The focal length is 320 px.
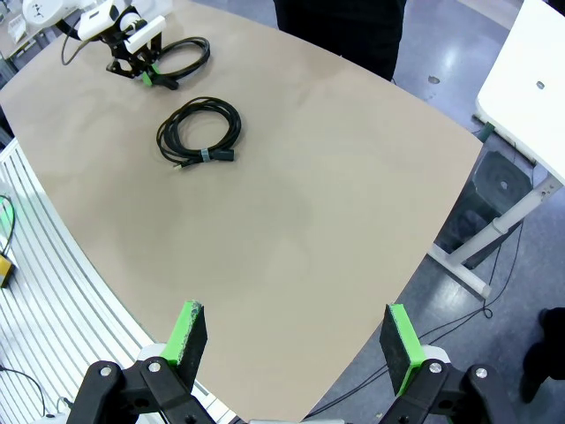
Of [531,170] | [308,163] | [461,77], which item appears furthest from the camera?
[461,77]

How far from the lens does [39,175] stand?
1.716 feet

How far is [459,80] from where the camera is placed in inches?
65.94

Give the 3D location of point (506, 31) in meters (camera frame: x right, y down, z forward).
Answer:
(1.874, -1.575, 1.886)

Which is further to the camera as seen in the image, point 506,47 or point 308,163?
point 506,47

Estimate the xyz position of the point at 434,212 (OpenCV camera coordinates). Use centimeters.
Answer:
(23.0, -0.9, 45.2)

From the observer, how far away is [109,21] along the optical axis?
38.1 centimetres

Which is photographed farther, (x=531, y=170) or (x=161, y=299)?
(x=531, y=170)

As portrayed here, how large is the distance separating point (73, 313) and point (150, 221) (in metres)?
0.320

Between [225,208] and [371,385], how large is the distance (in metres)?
0.947

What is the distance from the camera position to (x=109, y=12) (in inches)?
14.75

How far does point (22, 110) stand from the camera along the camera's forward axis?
2.012 feet

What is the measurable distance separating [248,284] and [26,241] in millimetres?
641

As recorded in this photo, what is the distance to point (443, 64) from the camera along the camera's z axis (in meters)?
1.730

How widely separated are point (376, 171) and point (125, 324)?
53.4cm

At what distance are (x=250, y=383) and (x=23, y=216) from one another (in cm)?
74.2

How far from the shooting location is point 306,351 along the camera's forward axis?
386 mm

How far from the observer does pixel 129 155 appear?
0.521 m

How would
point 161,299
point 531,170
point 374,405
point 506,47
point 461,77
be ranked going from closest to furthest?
point 161,299 < point 506,47 < point 374,405 < point 531,170 < point 461,77

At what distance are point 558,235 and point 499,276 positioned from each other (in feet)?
1.663

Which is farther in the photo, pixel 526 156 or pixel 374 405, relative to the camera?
pixel 526 156

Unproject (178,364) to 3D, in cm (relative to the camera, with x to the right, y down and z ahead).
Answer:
(-3.5, 4.8, 9.4)

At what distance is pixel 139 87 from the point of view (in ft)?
1.940
